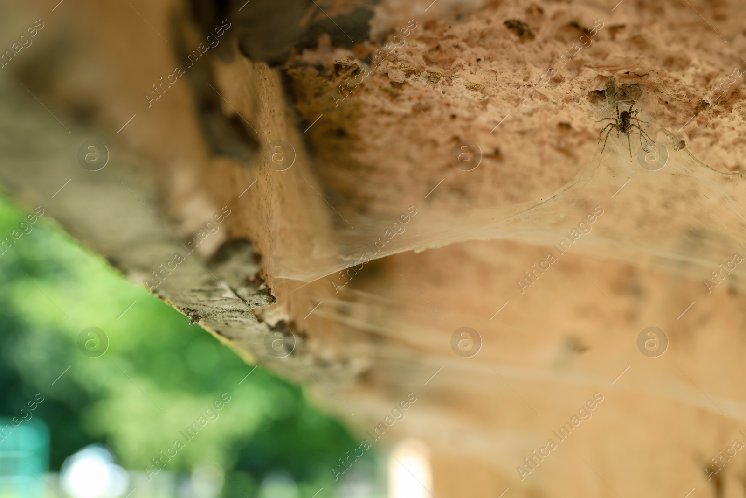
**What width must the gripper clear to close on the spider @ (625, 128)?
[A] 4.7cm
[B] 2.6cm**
[B] 2.6cm

